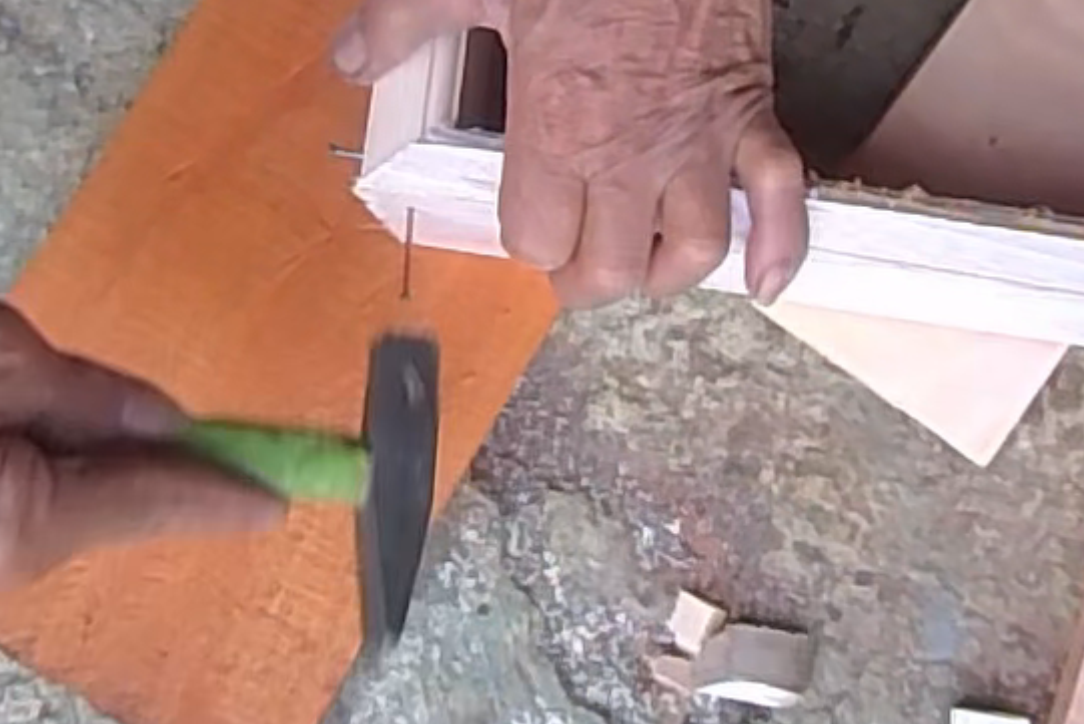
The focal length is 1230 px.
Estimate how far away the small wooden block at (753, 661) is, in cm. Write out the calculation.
Opposite edges: (693, 666), (813, 666)
True size ≈ 4.7 cm
Size in the image = 813 - 693 = 120 px
Distance from the camera = focal length × true size / size in the image = 1230 × 4.7 / 120 = 48.2 cm
